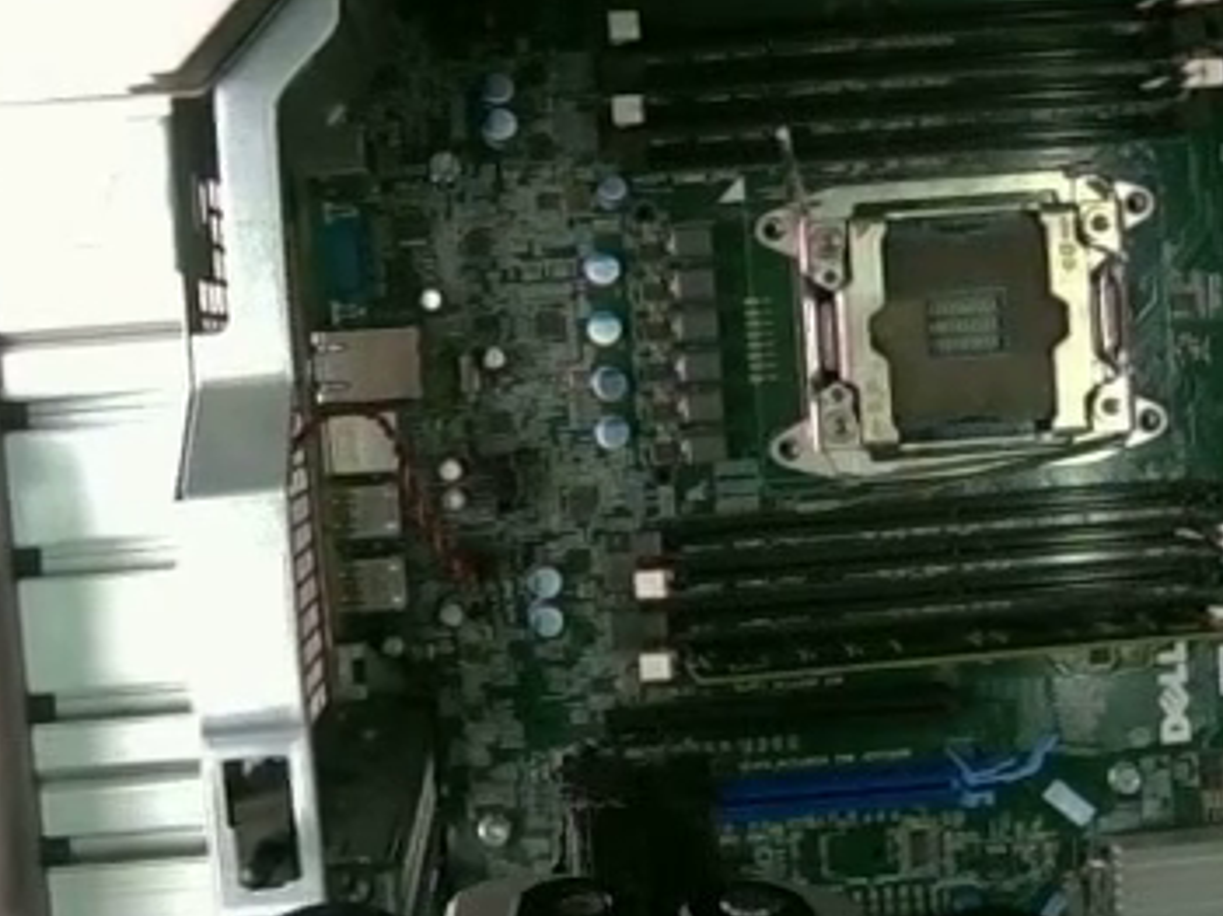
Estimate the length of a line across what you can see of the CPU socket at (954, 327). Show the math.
Actual size ~ 8.3 cm
Edges: (804, 337), (1125, 316)
Size in the image = sqrt((1125 - 804)**2 + (337 - 316)**2) = 322 px
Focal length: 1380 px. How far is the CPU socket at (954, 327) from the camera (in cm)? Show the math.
Distance = focal length * actual size / size in the image = 1380 * 8.3 / 322 = 35.6 cm
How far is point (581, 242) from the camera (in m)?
0.35
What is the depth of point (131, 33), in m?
0.20
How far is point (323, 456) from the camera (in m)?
0.32
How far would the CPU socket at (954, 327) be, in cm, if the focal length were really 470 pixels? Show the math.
Distance = focal length * actual size / size in the image = 470 * 8.3 / 322 = 12.1 cm
